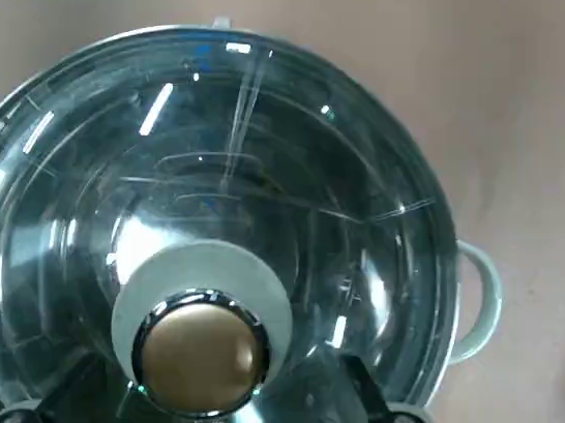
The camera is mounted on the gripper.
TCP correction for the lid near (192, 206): 17 mm left, 58 mm up
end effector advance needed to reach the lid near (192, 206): 35 mm
